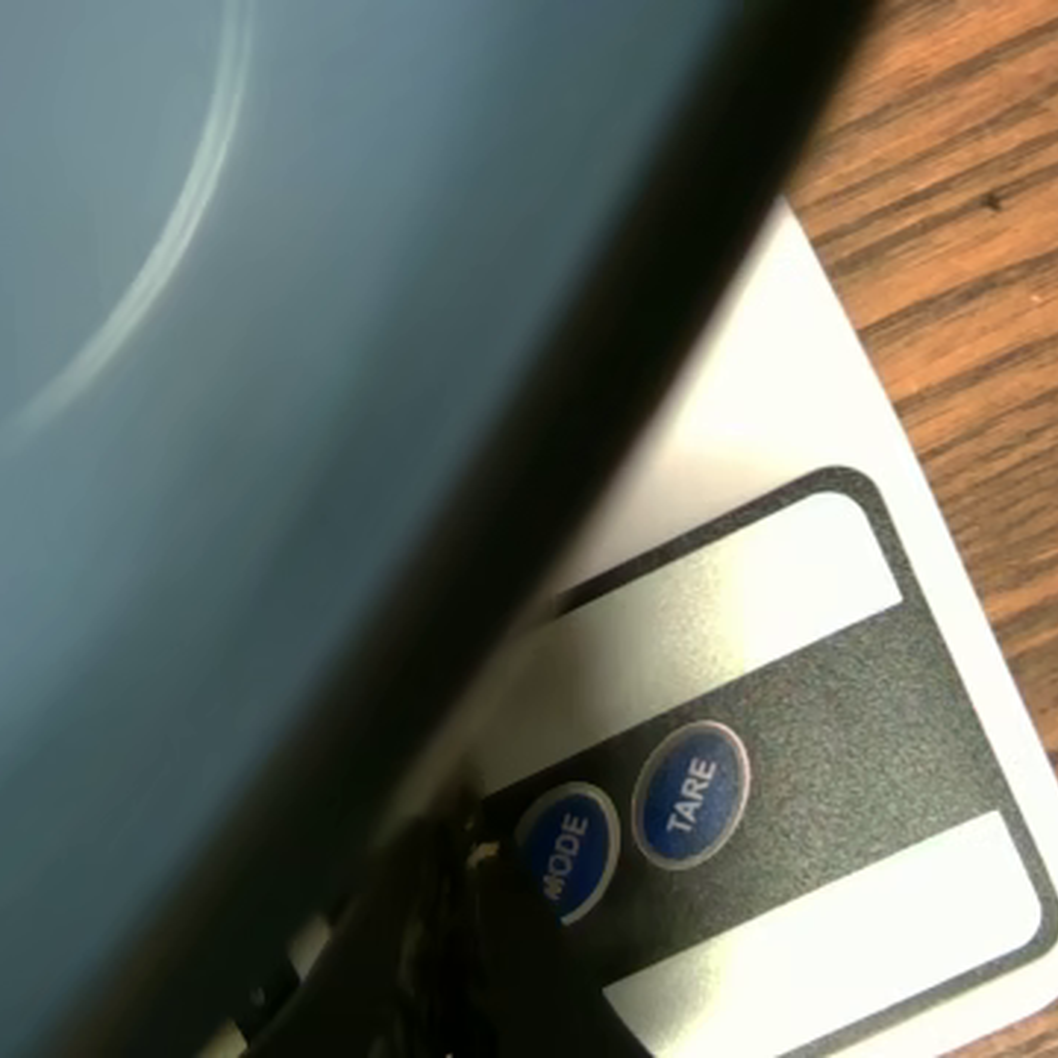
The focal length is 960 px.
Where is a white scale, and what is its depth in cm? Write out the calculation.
Position in the image: (777, 806)
Edge pixels: (486, 798), (967, 584)
Size in the image = √((967 - 486)² + (798 - 584)²) = 526 px
Real size ≈ 5.2 cm
Distance from the camera = focal length · real size / size in the image = 960 · 5.2 / 526 = 9.5 cm
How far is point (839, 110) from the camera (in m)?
0.115
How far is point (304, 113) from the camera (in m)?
0.118
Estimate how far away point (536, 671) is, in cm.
9.6
